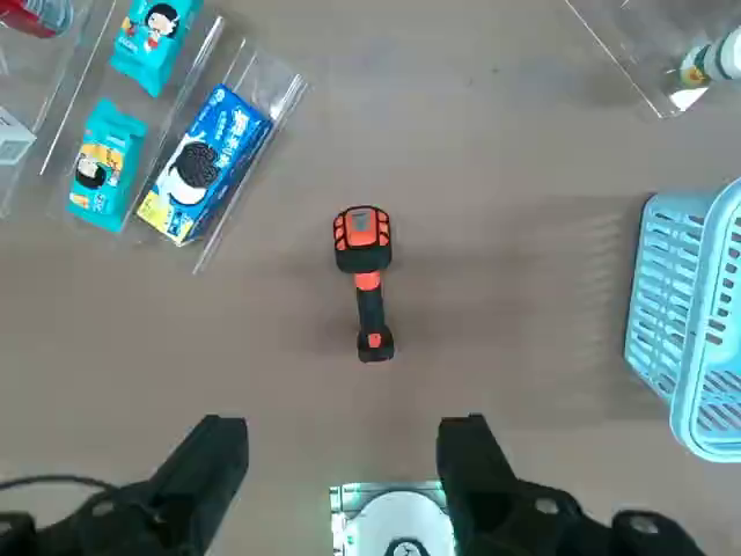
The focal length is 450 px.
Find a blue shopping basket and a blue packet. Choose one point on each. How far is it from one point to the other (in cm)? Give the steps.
Blue shopping basket: pixel (689, 324), depth ≈ 47.3 cm
Blue packet: pixel (204, 162), depth ≈ 49.6 cm
Gap across the image ≈ 55.4 cm
Depth gap = 49.6 - 47.3 = 2.3 cm
Straight-line distance = sqrt(gap across the image^2 + depth gap^2) = sqrt(55.4^2 + 2.3^2) = 55.4 cm
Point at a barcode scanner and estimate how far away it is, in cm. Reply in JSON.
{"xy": [365, 278], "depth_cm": 54.5}
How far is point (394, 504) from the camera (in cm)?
69.1
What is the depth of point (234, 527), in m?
0.736
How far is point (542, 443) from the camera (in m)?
0.701
